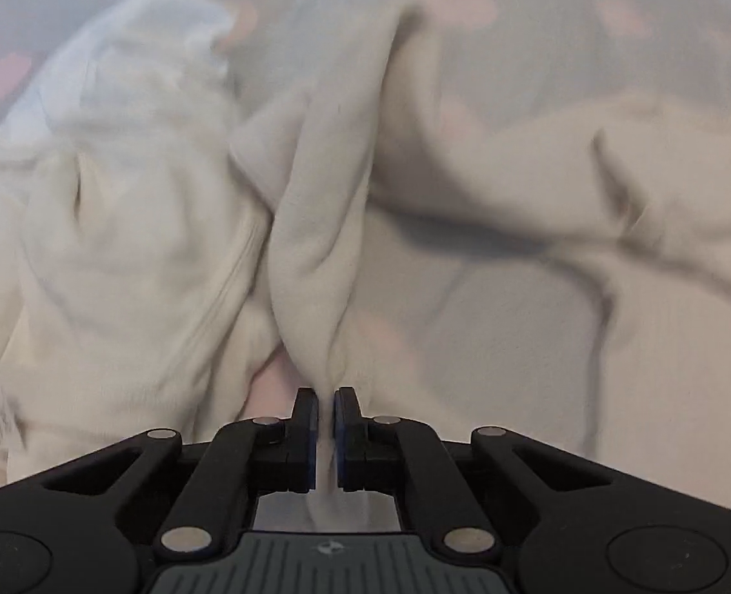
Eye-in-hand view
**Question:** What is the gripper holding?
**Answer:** A strip of cream fabric

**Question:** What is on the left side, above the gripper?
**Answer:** Crumpled off-white fabric, likely a garment

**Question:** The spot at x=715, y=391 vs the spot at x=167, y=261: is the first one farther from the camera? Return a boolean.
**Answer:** True

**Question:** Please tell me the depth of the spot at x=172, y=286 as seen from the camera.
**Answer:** Looks like 6.9 inches.

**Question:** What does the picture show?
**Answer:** A black two-fingered gripper is pinching a strip of cream fabric, with more crumpled pale fabric lying on a greyish sheet with pink patches.

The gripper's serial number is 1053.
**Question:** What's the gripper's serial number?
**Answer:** 1053

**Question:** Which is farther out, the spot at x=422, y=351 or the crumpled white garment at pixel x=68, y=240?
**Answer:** It's the spot at x=422, y=351.

